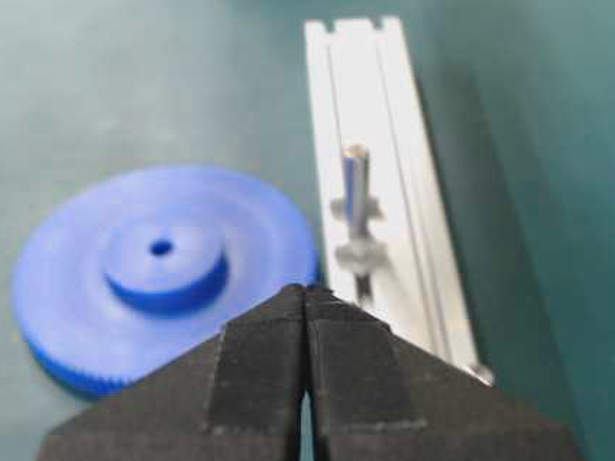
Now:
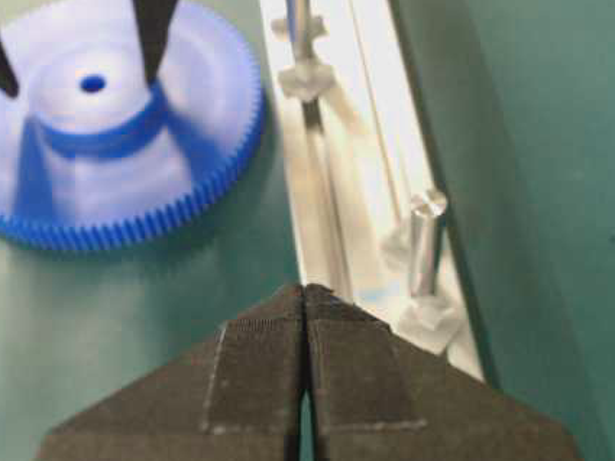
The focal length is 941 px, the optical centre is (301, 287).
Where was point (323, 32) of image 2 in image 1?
[379, 215]
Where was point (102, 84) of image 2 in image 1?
[170, 248]
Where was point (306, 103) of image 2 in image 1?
[358, 277]
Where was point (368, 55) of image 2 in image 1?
[418, 237]
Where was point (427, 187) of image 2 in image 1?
[471, 361]
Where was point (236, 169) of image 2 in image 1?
hidden
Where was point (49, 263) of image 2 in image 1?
hidden
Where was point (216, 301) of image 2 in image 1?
hidden
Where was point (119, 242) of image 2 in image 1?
hidden
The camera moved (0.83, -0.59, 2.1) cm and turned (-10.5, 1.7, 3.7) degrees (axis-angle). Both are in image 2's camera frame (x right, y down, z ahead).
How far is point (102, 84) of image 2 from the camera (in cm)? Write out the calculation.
In image 1: (170, 248)
Lens distortion: small
Corrected for the turn = (170, 248) rotated by (10.5, -1.7, -3.7) degrees = (130, 81)
Shift in x = 130 - 102 = 28 px
Pixels from centre = 130 - 301 = -171 px
Depth = (focal length * move right - pixels from centre * move ahead) / shift = (941 * 0.83 - (-171) * 2.1) / 28 = (781.03 - (-359.1)) / 28 = 1140.13 / 28 = 40.7 cm
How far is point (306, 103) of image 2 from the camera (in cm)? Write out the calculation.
In image 1: (358, 277)
Lens distortion: small
Corrected for the turn = (358, 277) rotated by (10.5, -1.7, -3.7) degrees = (324, 100)
Shift in x = 324 - 306 = 18 px
Pixels from centre = 324 - 301 = 23 px
Depth = (focal length * move right - pixels from centre * move ahead) / shift = (941 * 0.83 - 23 * 2.1) / 18 = (781.03 - 48.3) / 18 = 732.73 / 18 = 40.7 cm
